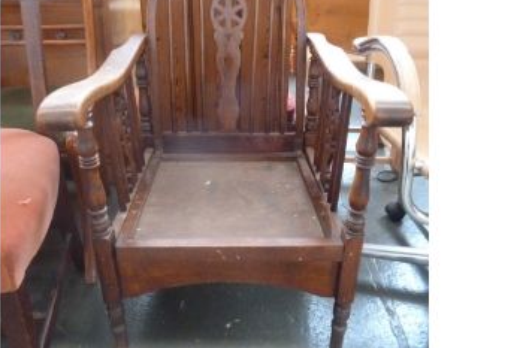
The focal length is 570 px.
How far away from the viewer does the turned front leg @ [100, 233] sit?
4 ft
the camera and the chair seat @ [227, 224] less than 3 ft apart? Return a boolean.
false
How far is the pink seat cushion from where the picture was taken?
4 ft
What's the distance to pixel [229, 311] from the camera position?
5 ft
